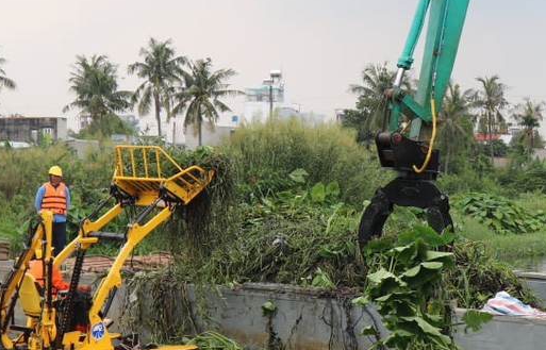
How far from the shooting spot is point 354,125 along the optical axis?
72.7 m

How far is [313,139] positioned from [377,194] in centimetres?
1457

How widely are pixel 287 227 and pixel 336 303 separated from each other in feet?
7.64

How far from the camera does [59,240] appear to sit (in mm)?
16287

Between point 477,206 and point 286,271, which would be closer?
point 286,271

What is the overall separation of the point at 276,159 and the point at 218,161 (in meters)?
13.0

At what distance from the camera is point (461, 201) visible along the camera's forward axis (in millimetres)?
47858

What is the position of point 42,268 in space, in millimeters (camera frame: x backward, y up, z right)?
(-12878, -1225, -3021)

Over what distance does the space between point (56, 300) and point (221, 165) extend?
3188 millimetres

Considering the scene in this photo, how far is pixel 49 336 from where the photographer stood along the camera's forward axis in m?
12.6

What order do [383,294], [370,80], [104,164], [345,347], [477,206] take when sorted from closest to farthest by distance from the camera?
[383,294]
[345,347]
[104,164]
[477,206]
[370,80]

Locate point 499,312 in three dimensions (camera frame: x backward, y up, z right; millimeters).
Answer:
(-12886, -1774, 2926)

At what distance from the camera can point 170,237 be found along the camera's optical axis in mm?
15062

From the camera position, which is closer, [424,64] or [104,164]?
[424,64]

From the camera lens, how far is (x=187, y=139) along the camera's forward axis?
259ft

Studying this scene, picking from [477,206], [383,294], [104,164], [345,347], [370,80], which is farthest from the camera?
[370,80]

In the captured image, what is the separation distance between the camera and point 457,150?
6740cm

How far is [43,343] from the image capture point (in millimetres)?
12646

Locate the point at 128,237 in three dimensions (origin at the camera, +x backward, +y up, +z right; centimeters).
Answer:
(-1330, -85, -195)

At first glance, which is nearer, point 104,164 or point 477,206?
point 104,164

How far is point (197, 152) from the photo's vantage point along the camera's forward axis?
703 inches

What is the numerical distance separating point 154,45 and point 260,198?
55.8 metres

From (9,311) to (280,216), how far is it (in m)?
5.20
